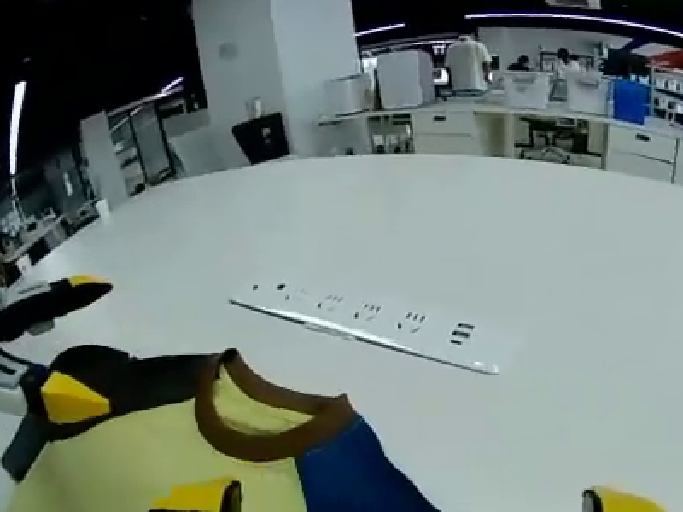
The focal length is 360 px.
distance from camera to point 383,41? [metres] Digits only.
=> 5.645
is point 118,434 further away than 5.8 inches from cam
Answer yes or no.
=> Yes.
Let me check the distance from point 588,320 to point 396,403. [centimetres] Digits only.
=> 17.3
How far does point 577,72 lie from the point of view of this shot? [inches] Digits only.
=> 59.6
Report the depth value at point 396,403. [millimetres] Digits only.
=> 219
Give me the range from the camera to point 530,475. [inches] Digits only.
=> 5.8
